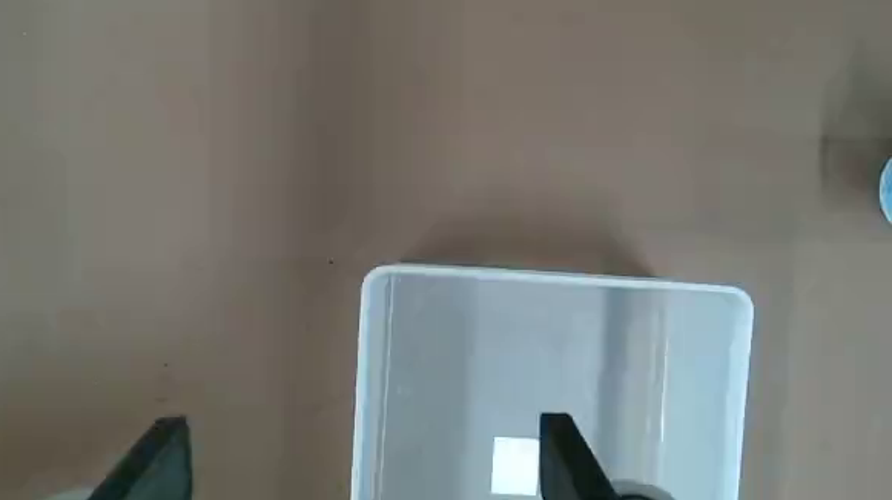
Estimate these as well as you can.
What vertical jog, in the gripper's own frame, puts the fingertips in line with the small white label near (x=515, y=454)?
170 millimetres down
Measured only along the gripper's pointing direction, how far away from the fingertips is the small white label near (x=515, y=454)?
288 millimetres
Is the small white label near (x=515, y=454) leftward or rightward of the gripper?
Right
